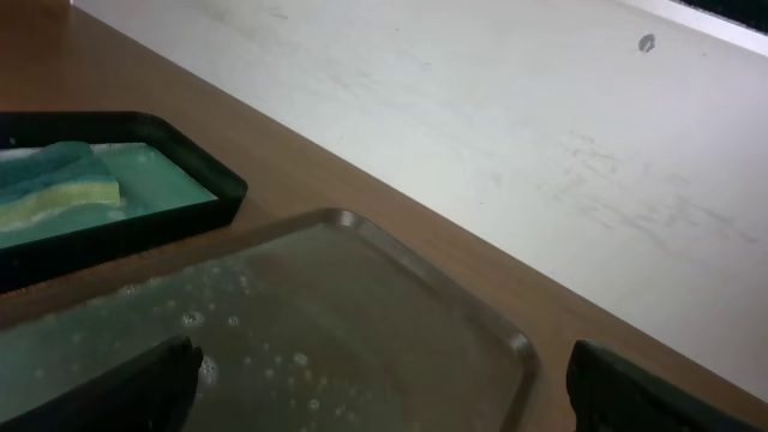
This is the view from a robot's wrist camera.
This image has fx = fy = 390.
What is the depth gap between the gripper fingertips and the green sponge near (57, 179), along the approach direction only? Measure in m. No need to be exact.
0.24 m
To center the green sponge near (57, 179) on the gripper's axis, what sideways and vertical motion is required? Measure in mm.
Left 276 mm; down 37 mm
